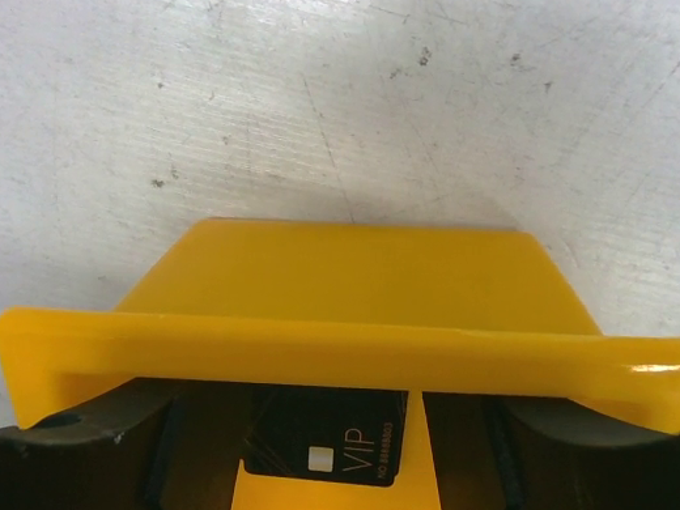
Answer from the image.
Pixel (x=334, y=302) appears at a camera distance of 4.1 inches.
Pixel (x=654, y=196) appears at a camera distance of 5.7 inches.
Pixel (x=41, y=188) appears at a camera distance of 6.3 inches.
Pixel (x=468, y=8) appears at a camera distance of 5.1 inches.
Pixel (x=62, y=392) appears at a camera distance of 3.6 inches.
